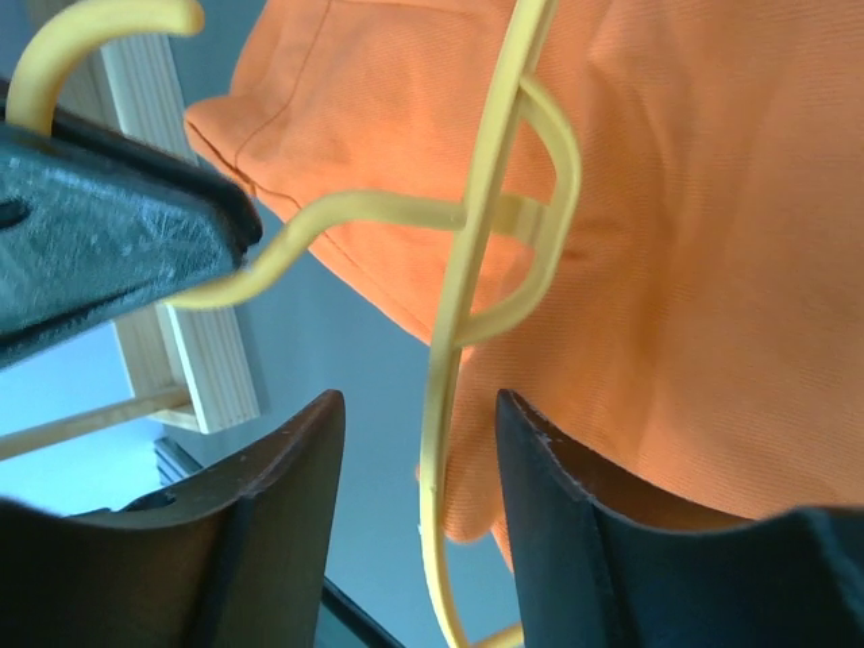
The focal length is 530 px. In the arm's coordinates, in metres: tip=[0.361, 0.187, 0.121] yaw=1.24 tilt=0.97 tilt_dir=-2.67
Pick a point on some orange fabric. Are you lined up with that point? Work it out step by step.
Orange fabric: at (760, 142)
Spot straight below the gripper: (450, 388)
Offset right in the picture: about 0.060 m
Offset up in the picture: about 0.070 m
Picture right, in the arm's axes = (cos(yaw), sin(yaw)) = (cos(1.24), sin(1.24)) = (0.325, 0.946)
Picture up, in the arm's axes = (-sin(yaw), cos(yaw)) = (-0.946, 0.325)
Move = offset right * picture right + offset up * picture up = 0.060 * (0.325, 0.946) + 0.070 * (-0.946, 0.325) = (-0.047, 0.080) m
Goal = tip + move = (0.361, 0.187) + (-0.047, 0.080) = (0.314, 0.267) m
Distance to move = sqrt((-0.047)^2 + 0.080^2) = 0.093 m
Lined up (within 0.02 m)? 0.093 >= 0.02, so no
